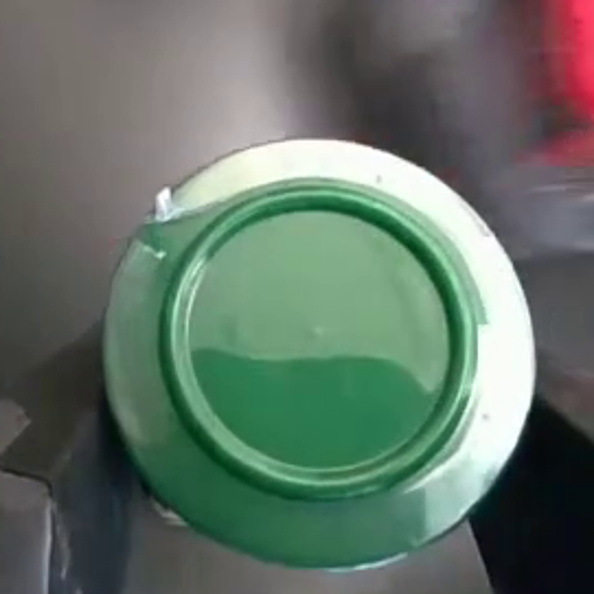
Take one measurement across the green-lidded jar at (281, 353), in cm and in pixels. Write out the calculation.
Actual size ~ 4.5 cm
Edges: (106, 353), (533, 353)
Apparent size = 533 - 106 = 427 px
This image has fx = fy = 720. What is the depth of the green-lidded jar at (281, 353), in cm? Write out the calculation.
Depth = focal length * actual size / apparent size = 720 * 4.5 / 427 = 7.6 cm
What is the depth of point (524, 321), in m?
0.07
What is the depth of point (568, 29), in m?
0.21
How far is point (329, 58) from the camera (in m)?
0.26
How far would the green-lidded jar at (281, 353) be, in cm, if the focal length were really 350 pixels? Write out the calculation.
Depth = focal length * actual size / apparent size = 350 * 4.5 / 427 = 3.7 cm
